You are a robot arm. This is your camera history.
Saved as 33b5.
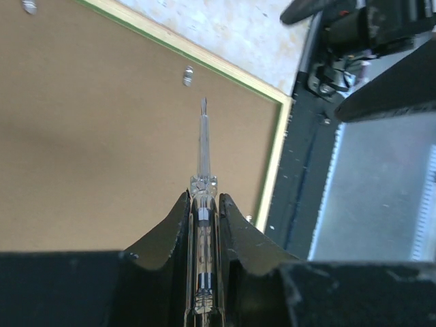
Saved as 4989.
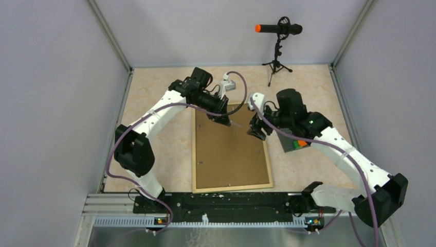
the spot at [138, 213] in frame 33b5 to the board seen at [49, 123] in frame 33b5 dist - 12.4 centimetres
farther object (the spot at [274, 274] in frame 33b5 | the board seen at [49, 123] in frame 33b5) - the board seen at [49, 123] in frame 33b5
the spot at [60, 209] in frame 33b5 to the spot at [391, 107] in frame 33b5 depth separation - 12.1 centimetres
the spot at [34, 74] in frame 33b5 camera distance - 25.2 centimetres
